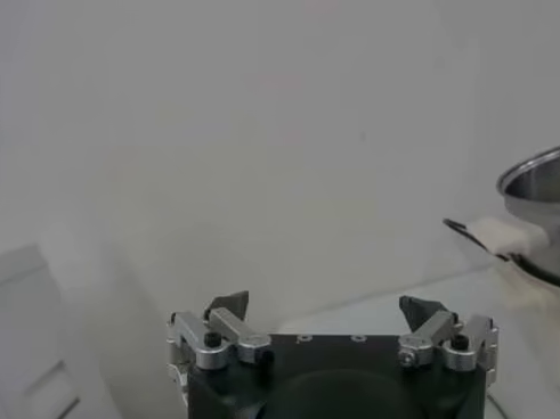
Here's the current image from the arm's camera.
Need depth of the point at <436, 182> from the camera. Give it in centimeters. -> It's about 63 cm away.
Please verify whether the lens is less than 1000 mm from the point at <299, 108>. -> yes
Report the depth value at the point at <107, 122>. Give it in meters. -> That's 0.66 m.
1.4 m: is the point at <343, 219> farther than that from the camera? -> no
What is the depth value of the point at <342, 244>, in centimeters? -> 67 cm from the camera.
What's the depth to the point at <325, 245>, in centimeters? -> 67 cm.
